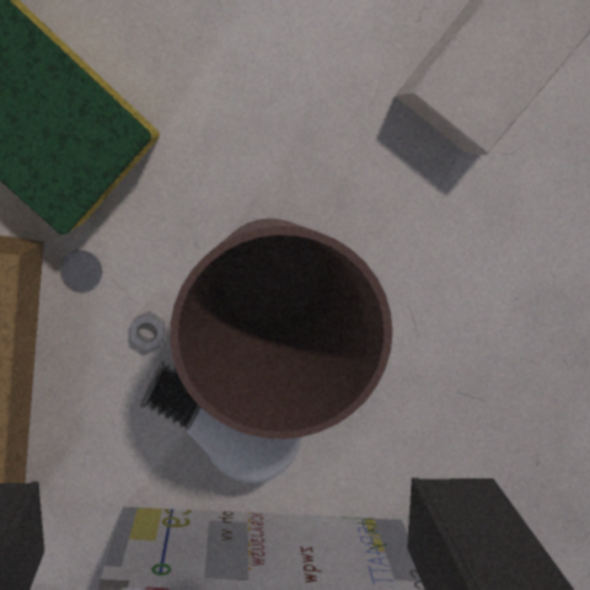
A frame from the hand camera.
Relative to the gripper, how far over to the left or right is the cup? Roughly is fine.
Right 3 centimeters

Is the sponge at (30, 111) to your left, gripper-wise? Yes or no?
Yes

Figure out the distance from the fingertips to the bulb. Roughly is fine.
22 centimeters

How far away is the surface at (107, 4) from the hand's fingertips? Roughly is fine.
28 centimeters

